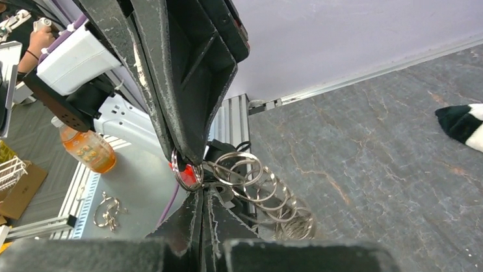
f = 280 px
The lateral offset of the red sleeve at <190, 174> from the gripper fingertips is 0.2 inches left.
